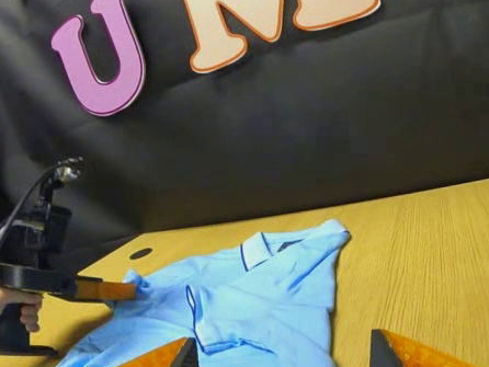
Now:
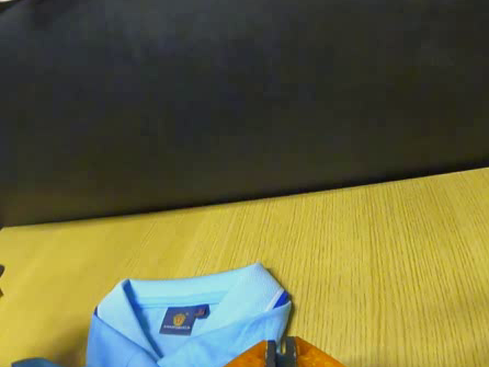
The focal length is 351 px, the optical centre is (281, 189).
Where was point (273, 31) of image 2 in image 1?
[346, 103]
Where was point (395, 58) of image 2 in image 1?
[408, 115]
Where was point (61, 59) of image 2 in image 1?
[232, 111]
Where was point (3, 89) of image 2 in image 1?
[189, 124]
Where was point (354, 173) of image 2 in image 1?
[393, 182]
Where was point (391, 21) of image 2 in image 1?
[404, 96]
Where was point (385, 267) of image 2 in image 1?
[400, 219]
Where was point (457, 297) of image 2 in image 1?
[433, 226]
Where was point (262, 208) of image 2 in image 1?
[340, 203]
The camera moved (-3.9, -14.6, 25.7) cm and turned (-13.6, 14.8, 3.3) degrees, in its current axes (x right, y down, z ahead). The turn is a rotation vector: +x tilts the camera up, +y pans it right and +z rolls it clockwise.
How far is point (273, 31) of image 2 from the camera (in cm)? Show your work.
In image 1: (346, 103)
Lens distortion: too large to triangulate
Depth ≈ 26.3 cm
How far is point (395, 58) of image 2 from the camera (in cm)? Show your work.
In image 1: (408, 115)
Lens distortion: too large to triangulate
Depth ≈ 27.1 cm
